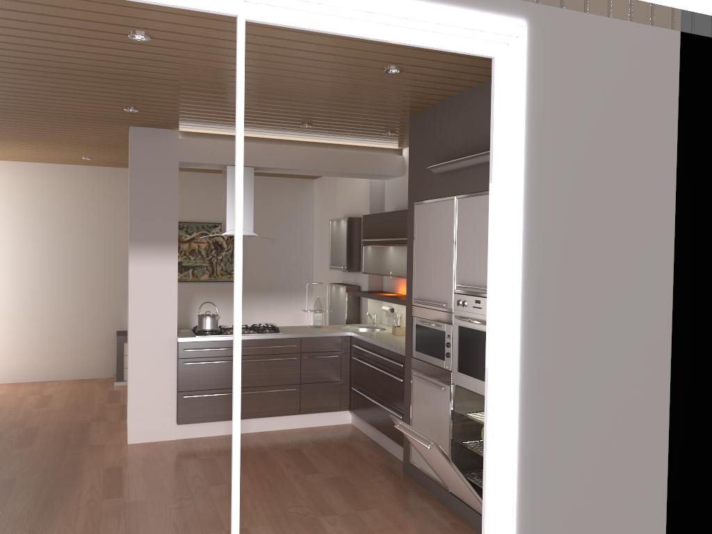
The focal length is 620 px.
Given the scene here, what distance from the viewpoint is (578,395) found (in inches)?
105

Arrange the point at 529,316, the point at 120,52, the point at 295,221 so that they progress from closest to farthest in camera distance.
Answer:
1. the point at 529,316
2. the point at 120,52
3. the point at 295,221

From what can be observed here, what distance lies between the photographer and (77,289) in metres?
7.77

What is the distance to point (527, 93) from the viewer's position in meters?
2.52

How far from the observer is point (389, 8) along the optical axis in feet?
7.51

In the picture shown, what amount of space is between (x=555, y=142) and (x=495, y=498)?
1510 millimetres

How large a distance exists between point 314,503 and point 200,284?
4.78 m

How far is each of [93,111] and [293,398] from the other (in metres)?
2.95

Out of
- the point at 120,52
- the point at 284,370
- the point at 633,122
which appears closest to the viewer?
the point at 633,122

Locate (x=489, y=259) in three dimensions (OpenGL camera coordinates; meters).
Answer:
(0.55, 0.03, -2.55)

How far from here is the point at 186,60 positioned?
3.36 metres

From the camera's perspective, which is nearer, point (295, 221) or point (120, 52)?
point (120, 52)

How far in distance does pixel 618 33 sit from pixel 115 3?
2.15m

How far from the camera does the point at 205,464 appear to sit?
189 inches

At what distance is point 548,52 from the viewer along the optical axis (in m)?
2.55

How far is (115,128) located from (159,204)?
0.75m

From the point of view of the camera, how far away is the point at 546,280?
2575 mm

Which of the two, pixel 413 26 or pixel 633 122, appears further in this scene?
pixel 633 122

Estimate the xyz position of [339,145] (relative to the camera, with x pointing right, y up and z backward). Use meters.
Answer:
(-0.16, 1.16, -5.90)

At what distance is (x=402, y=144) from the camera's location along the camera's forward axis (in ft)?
19.2

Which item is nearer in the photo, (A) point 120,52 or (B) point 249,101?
(A) point 120,52

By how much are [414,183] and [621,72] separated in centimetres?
202

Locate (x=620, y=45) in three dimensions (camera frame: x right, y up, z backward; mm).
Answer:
(1151, 963, -2683)
